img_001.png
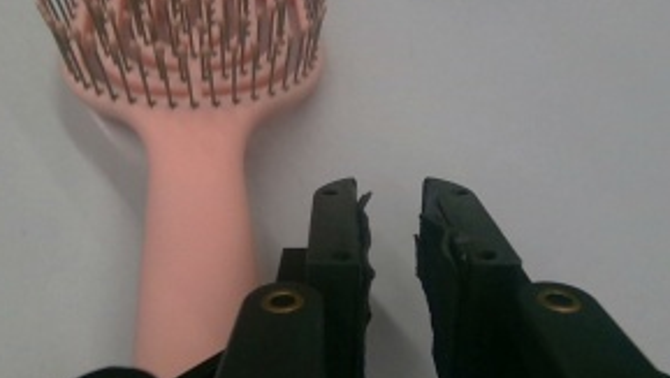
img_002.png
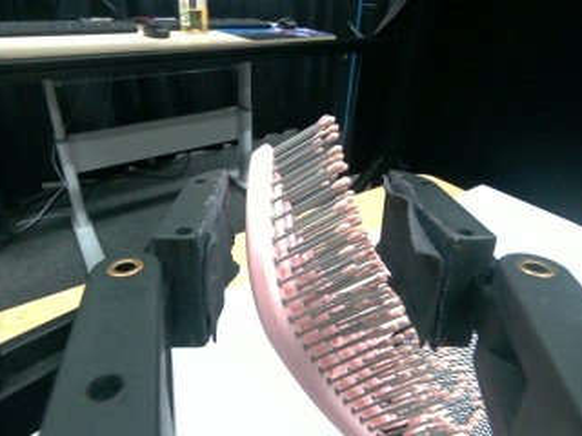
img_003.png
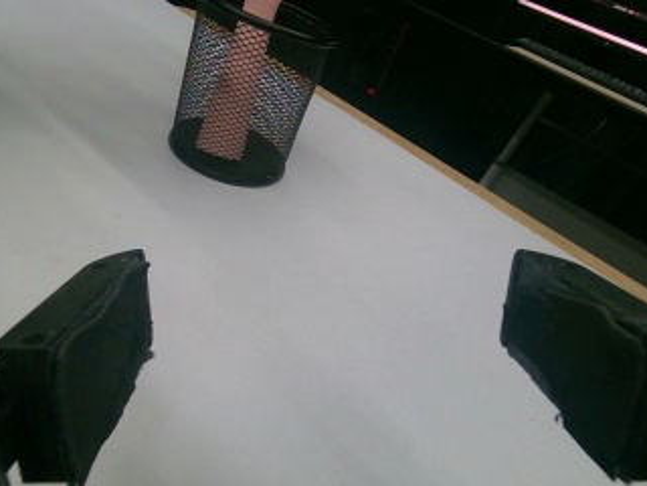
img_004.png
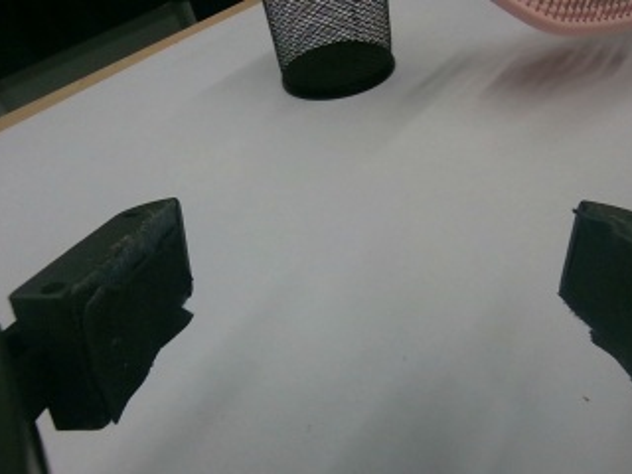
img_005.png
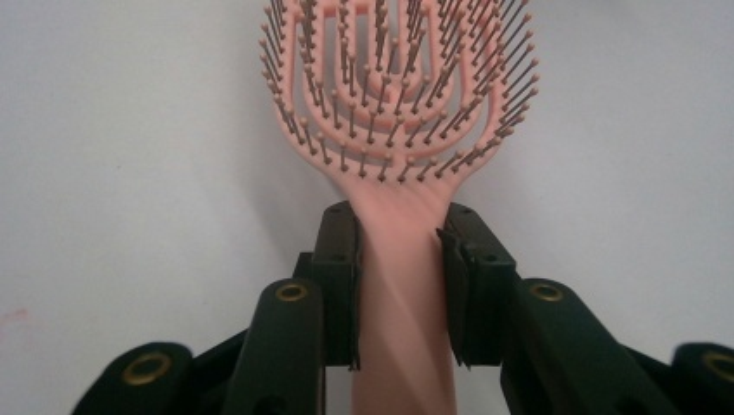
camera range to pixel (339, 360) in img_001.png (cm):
7.3
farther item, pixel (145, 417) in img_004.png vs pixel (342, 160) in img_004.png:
pixel (342, 160) in img_004.png
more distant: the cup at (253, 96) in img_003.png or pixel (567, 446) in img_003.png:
cup at (253, 96) in img_003.png
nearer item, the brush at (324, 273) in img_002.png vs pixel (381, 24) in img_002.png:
brush at (324, 273) in img_002.png
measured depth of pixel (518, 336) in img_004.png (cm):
14.0
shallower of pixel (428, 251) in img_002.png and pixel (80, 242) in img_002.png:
pixel (428, 251) in img_002.png
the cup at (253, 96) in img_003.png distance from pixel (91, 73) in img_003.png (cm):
16.6
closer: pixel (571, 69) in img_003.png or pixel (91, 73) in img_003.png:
pixel (91, 73) in img_003.png
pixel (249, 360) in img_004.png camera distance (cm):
15.7
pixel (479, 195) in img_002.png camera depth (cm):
53.9
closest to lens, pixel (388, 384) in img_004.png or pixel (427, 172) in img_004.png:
pixel (388, 384) in img_004.png
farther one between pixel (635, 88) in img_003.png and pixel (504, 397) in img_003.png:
pixel (635, 88) in img_003.png
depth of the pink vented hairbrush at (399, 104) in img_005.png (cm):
9.3
